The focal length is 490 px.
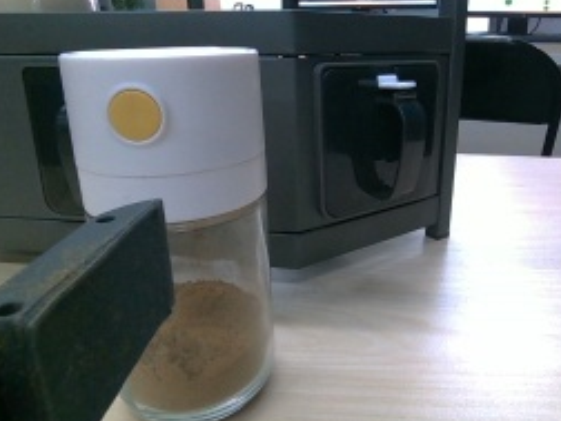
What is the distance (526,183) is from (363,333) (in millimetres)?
339

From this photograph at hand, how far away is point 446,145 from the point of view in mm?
339

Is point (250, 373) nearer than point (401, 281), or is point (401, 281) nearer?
point (250, 373)

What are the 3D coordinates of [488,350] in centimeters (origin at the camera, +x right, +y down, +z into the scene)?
(10.7, 7.2, 24.0)

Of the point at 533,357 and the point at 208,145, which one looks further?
the point at 533,357

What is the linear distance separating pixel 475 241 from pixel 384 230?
0.092m

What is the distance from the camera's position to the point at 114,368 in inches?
3.19

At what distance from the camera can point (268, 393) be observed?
0.225 meters

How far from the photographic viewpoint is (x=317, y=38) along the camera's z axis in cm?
25.7

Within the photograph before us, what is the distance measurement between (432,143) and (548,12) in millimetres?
1636

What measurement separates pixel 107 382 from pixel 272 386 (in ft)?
0.529

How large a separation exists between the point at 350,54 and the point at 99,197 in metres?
0.159

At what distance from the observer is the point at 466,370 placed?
0.746ft

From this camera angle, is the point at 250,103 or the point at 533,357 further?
the point at 533,357

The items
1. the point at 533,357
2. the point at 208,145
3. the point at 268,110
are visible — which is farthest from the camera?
the point at 268,110

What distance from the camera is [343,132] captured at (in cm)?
27.9

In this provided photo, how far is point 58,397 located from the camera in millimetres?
67

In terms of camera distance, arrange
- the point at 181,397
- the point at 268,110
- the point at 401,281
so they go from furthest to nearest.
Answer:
the point at 401,281, the point at 268,110, the point at 181,397

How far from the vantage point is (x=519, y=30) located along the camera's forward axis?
1681 millimetres

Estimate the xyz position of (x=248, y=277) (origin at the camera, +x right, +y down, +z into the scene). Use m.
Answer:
(-0.012, 0.027, 0.202)

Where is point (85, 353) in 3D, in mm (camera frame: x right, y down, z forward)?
(-27, 20, 73)

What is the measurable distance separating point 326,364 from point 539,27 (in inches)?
73.86

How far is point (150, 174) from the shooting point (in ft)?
0.575
